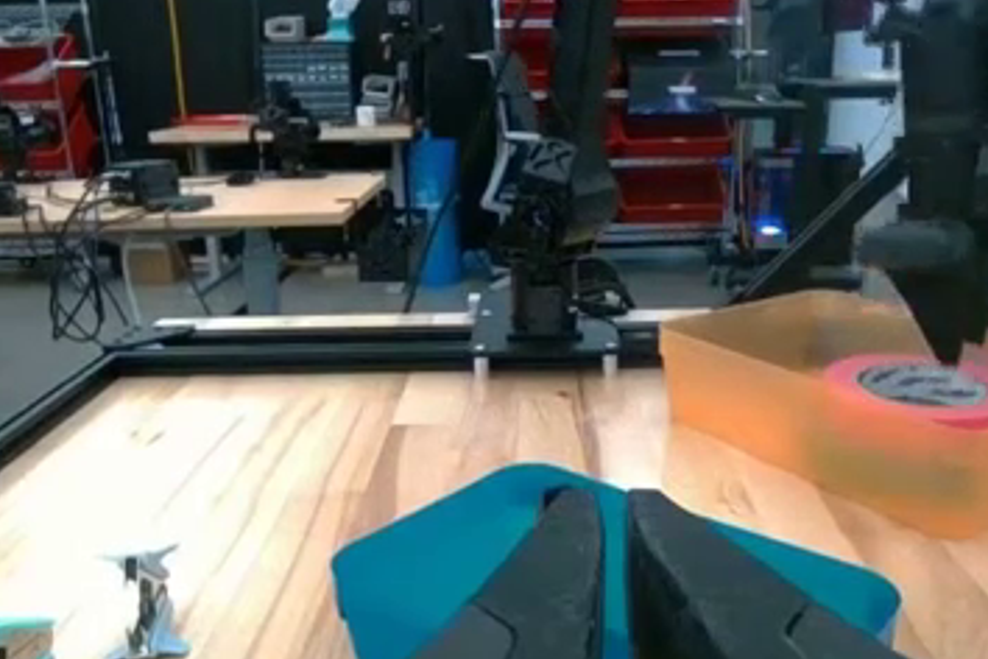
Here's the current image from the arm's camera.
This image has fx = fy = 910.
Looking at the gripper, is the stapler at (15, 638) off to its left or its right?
left
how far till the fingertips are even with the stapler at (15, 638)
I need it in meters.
0.243 meters
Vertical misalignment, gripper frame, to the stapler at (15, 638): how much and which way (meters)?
down by 0.192 meters
